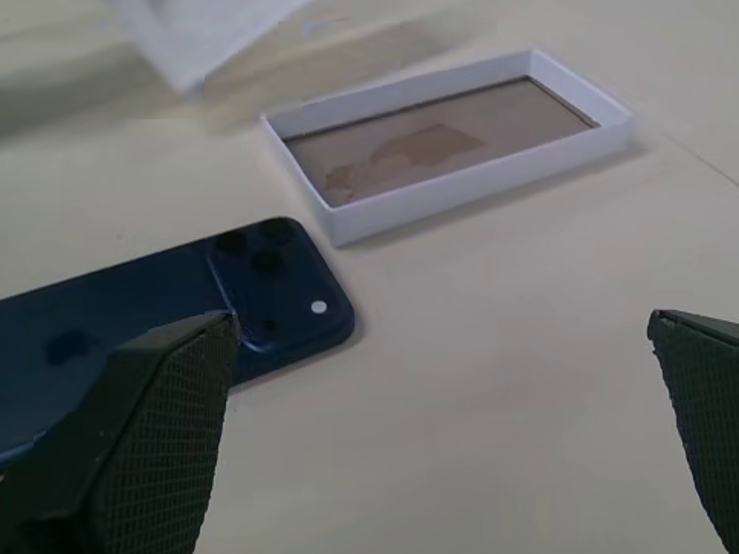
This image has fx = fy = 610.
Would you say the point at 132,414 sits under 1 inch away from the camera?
no

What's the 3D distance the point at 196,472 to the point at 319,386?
The distance is about 4.8 inches.

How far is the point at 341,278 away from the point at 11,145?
8.1 inches or so.

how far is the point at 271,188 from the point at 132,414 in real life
Roughly 8.9 inches in a straight line.

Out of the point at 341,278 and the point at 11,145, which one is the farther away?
The point at 11,145 is the more distant one.

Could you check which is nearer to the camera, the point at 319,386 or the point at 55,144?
It's the point at 319,386.

